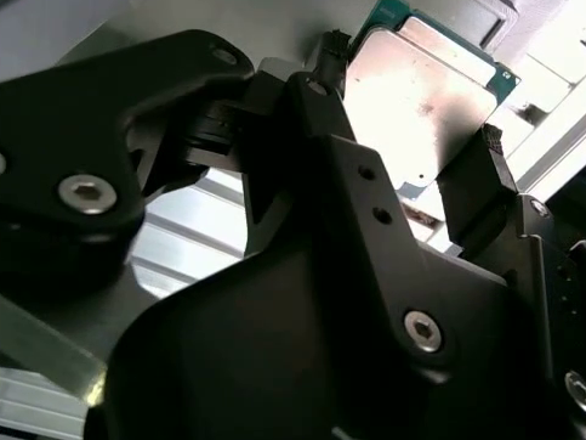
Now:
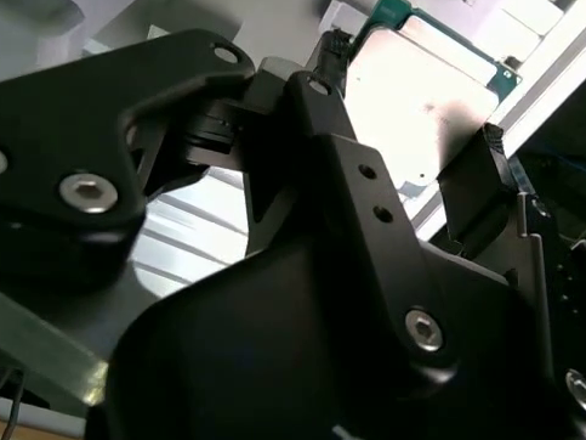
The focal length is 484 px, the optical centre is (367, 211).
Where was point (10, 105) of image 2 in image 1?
on the gripper
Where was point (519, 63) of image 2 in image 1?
[545, 115]
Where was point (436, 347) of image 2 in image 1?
on the gripper
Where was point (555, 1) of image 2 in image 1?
out of view
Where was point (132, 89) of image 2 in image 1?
on the gripper
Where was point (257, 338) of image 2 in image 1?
on the gripper
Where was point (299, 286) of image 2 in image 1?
on the gripper
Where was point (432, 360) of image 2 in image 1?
on the gripper
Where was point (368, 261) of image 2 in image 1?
on the gripper
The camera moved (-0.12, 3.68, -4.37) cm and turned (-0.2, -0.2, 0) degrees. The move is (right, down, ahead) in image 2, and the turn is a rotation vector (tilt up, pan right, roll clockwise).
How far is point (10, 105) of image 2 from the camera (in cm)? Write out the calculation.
Same point in image 1: it moves with the camera, so can't triangulate
Estimated depth: about 6.8 cm
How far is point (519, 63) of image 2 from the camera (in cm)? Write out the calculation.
Same point in image 1: (545, 115)
Lens distortion: small
Without the rotation = (545, 115) rotated by (0.2, 0.2, 0) degrees = (547, 113)
Parallax in y = 113 - 63 = 50 px
Pixels from centre = 113 - 211 = -98 px
Depth = (focal length * move down - pixels from centre * move ahead) / parallax = (484 * 3.68 - (-98) * (-4.37)) / 50 = (1781.12 - 428.26) / 50 = 1352.86 / 50 = 27.1 cm
